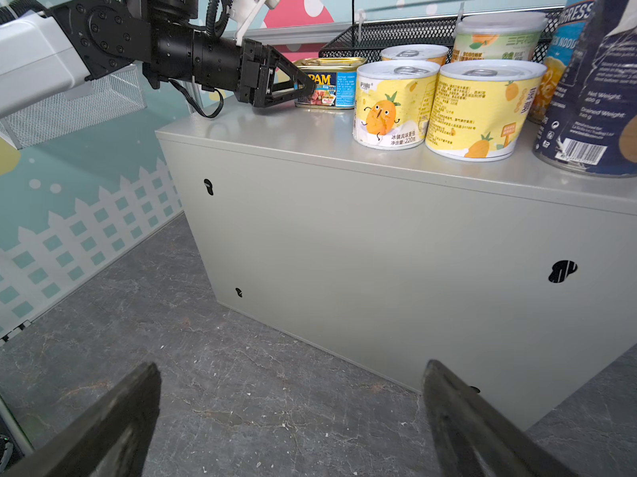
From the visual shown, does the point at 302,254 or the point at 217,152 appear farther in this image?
the point at 302,254

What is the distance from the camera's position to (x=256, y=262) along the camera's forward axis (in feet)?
1.368

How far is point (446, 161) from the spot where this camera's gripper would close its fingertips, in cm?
22.9

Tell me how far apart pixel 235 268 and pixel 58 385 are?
0.372 m

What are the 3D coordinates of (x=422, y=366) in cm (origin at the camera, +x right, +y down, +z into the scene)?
(14.2, 16.7, 40.0)

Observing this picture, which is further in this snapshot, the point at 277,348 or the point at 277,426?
the point at 277,348

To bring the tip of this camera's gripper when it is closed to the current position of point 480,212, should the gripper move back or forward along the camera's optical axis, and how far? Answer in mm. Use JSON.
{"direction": "forward", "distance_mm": 146}

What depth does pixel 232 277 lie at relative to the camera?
47.7cm

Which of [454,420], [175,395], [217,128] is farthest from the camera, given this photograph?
[175,395]

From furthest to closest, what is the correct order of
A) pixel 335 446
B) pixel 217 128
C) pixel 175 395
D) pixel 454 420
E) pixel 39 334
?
pixel 39 334
pixel 175 395
pixel 335 446
pixel 217 128
pixel 454 420

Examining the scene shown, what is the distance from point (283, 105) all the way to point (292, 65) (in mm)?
71

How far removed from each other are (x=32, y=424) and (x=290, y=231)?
513 mm

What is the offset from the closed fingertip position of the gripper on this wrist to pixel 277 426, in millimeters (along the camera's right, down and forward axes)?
(-52, 216, 311)

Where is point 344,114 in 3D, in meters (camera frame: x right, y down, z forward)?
(0.032, -0.153, 0.352)

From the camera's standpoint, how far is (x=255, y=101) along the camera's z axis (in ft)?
1.091

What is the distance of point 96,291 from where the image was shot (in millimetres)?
586

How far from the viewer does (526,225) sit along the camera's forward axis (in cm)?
23.4

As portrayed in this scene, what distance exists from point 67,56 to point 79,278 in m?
0.644

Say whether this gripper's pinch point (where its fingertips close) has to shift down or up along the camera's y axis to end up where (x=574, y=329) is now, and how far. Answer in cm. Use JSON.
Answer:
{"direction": "down", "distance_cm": 3.0}

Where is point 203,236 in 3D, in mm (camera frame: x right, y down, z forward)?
(-196, -3, 436)

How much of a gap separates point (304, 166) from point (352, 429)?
0.361 m

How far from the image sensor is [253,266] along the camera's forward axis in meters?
0.427

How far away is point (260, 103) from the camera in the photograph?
33.5cm

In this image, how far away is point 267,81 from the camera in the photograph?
32.4 centimetres

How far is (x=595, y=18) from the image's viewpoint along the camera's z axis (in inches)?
7.69

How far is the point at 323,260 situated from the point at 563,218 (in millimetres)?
225

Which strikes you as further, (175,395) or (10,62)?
(175,395)
